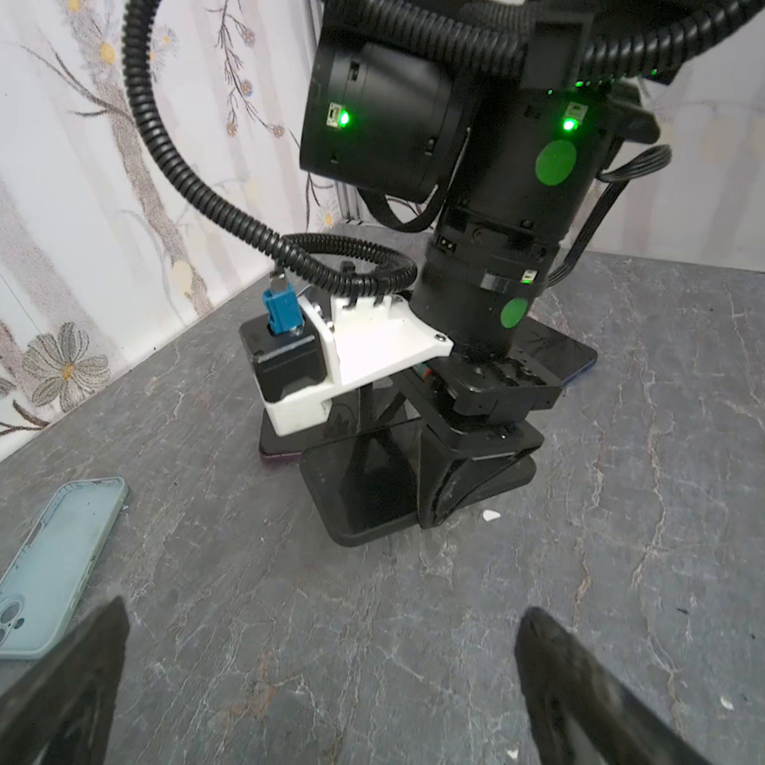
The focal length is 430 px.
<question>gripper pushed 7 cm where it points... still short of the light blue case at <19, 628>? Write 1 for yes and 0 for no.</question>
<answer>1</answer>
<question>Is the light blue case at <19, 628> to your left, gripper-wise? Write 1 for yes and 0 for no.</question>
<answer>1</answer>
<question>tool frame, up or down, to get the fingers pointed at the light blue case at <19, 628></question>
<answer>down</answer>
